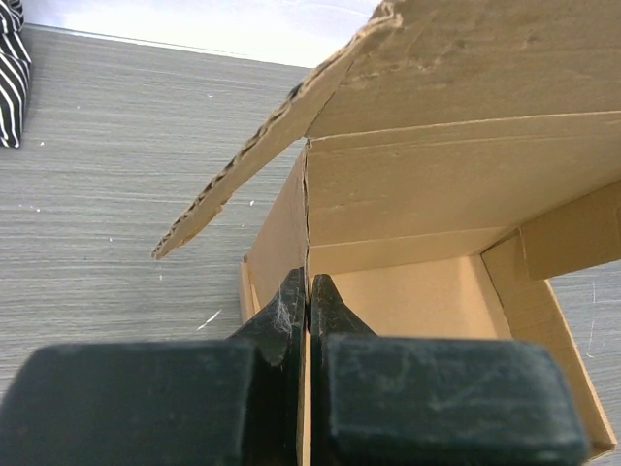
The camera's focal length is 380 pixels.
Q1. Fingertips to the cardboard near column 453, row 182: how far?
A: 0.099 metres
B: 0.060 metres
C: 0.022 metres
D: 0.036 metres
A1. A

Q2. how far forward must the claw go to be level with the black-and-white striped cloth near column 16, row 63
A: 0.132 metres
B: 0.556 metres
C: 0.270 metres
A2. C

Q3. Relative to my gripper, is the black-and-white striped cloth near column 16, row 63 on the left or the right?
A: left
B: right
A3. A

